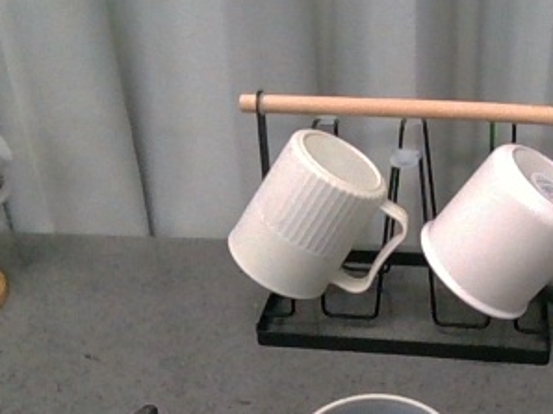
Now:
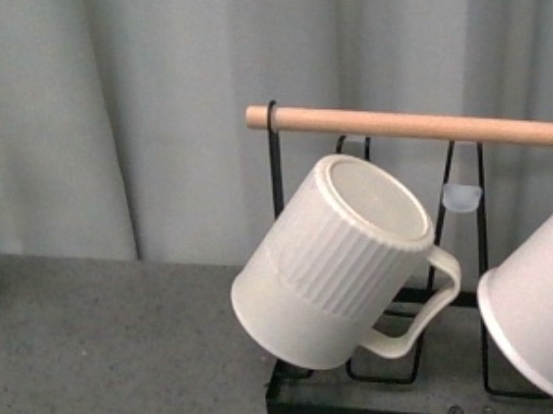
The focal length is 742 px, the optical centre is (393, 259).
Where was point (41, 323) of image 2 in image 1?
[72, 283]
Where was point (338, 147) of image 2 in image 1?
[312, 126]
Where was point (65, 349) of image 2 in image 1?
[93, 301]
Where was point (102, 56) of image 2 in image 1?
[123, 63]
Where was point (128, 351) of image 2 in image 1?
[145, 302]
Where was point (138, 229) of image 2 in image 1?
[151, 209]
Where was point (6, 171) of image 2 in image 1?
[42, 160]
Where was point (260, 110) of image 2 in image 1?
[250, 97]
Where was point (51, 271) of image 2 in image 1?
[77, 245]
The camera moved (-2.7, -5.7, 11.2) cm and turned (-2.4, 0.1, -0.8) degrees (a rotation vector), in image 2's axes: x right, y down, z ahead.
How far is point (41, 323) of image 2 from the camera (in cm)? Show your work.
In image 1: (72, 283)
Lens distortion: small
With the camera's turn undone = (72, 283) rotated by (2.4, -0.1, 0.8) degrees = (70, 247)
Disparity in y = 247 - 323 = -76 px
Pixels from centre = 247 - 259 = -12 px
Depth = (focal length · move down - pixels from centre · move ahead) / disparity = (742 · (-5.7) - (-12) · 11.2) / (-76) = (-4229.4 - (-134.4)) / (-76) = -4095 / (-76) = 53.9 cm
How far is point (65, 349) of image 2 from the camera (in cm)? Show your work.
In image 1: (93, 301)
Lens distortion: small
With the camera's turn undone = (93, 301) rotated by (2.4, -0.1, 0.8) degrees = (92, 266)
Disparity in y = 266 - 349 = -83 px
Pixels from centre = 266 - 259 = 7 px
Depth = (focal length · move down - pixels from centre · move ahead) / disparity = (742 · (-5.7) - 7 · 11.2) / (-83) = (-4229.4 - 78.4) / (-83) = -4307.8 / (-83) = 51.9 cm
